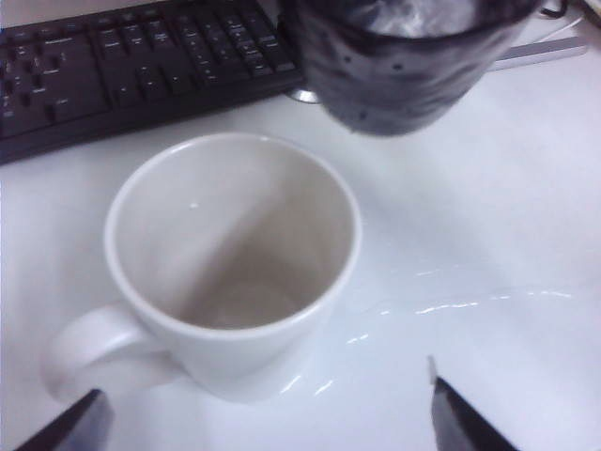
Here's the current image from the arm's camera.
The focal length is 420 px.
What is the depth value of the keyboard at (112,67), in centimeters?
The depth is 32.8 centimeters.
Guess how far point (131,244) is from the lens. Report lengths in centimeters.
Approximately 15.1 centimeters.
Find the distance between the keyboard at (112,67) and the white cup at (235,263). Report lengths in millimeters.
204 millimeters
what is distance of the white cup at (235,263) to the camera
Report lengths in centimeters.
Roughly 23.1 centimeters from the viewpoint.
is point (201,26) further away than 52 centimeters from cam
nope
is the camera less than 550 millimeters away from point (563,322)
yep
